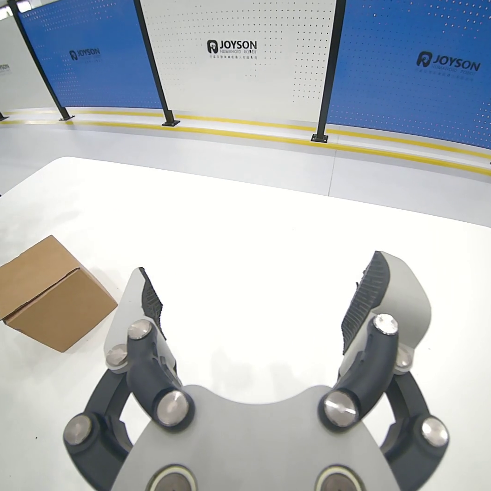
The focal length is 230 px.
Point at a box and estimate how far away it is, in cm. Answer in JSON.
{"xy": [44, 295], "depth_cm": 21.4}
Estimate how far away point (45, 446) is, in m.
0.200
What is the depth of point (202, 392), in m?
0.066
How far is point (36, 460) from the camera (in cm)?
19.2
